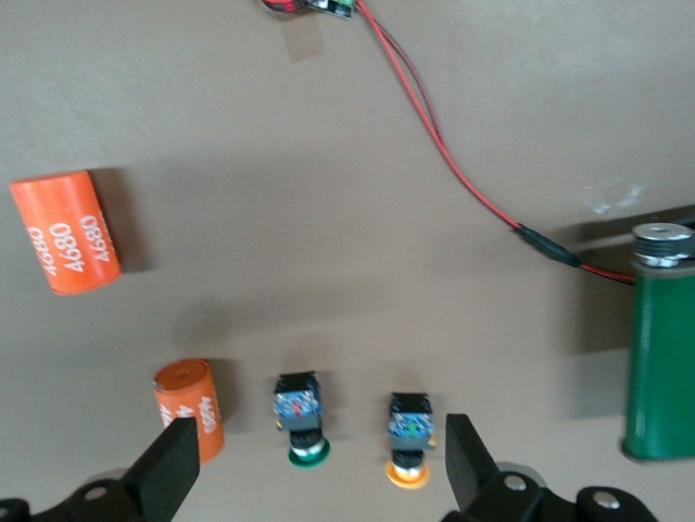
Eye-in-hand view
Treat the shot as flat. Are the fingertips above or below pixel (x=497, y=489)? above
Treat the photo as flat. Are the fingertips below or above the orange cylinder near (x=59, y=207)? below
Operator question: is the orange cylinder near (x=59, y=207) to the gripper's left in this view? yes
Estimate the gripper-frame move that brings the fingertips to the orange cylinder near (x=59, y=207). 18.5 cm left; 9.1 cm up; 12.3 cm forward
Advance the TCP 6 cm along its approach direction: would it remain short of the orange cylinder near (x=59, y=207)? yes
